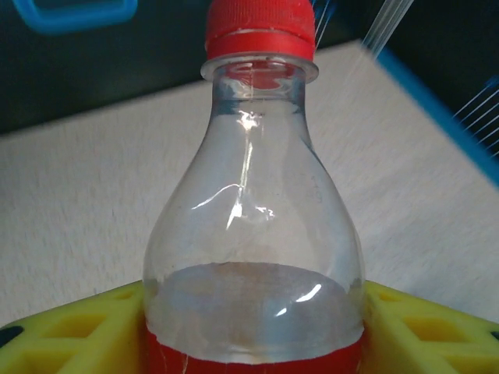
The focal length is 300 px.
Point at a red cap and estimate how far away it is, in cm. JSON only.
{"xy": [274, 26], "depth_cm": 7.3}
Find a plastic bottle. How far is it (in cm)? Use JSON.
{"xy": [253, 278], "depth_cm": 6.4}
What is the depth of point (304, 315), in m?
0.063
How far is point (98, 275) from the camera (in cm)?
37.0
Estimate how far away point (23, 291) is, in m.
0.348
